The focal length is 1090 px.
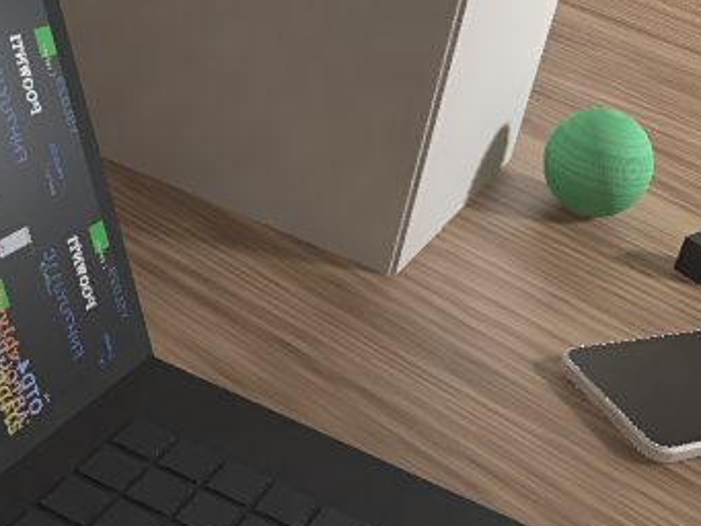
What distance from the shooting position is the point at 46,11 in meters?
0.387

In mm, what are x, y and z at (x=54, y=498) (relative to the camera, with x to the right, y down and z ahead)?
(-94, 75, 361)

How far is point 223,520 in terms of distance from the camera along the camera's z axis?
0.367 m

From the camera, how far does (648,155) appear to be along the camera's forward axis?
0.635m

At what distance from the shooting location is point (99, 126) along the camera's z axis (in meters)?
0.595

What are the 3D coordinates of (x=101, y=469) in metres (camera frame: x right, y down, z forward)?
(-0.083, 0.069, 0.376)

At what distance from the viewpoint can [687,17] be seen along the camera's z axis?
1187mm

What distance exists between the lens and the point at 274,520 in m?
0.372

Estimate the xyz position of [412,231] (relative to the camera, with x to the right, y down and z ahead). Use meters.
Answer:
(0.031, -0.016, 0.552)

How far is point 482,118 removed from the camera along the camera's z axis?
599 mm

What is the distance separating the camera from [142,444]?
39.1 centimetres

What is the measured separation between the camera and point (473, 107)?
0.572m
